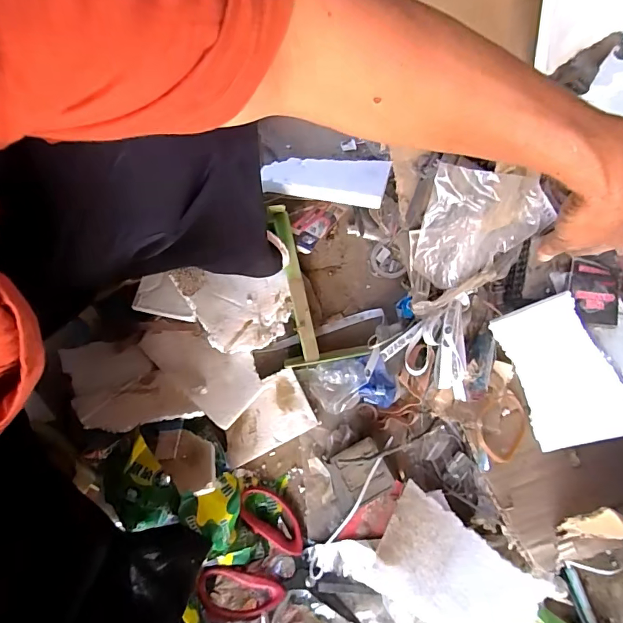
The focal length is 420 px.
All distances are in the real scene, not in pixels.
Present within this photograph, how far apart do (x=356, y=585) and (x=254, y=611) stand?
12.4 cm

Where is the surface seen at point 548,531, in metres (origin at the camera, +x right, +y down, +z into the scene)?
(0.264, 0.245, 0.472)

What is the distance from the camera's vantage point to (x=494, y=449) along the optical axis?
0.507 meters

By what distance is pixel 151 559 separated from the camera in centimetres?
42.7

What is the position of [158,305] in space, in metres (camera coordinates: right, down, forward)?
(-0.186, -0.008, 0.512)

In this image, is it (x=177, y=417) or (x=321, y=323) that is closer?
(x=177, y=417)

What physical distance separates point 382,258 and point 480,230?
0.512 ft

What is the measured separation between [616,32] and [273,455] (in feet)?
2.222

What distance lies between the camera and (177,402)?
1.627ft

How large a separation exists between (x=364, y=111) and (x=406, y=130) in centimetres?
3.0

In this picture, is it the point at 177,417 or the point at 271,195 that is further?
the point at 271,195

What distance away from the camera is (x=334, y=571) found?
0.520m

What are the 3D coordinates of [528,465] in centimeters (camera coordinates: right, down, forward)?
(25.9, 18.4, 50.5)

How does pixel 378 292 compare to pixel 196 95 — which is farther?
pixel 378 292

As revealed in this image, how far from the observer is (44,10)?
121 millimetres

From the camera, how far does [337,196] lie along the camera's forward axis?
0.555 metres

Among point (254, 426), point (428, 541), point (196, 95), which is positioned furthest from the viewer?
point (254, 426)

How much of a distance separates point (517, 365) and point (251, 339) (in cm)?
32.2

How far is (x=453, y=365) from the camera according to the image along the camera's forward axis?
0.484 metres

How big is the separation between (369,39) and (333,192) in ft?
1.161

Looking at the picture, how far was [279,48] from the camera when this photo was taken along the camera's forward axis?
7.63 inches

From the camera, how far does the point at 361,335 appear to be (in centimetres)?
58.4

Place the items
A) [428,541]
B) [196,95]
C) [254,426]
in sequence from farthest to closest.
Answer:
[254,426]
[428,541]
[196,95]
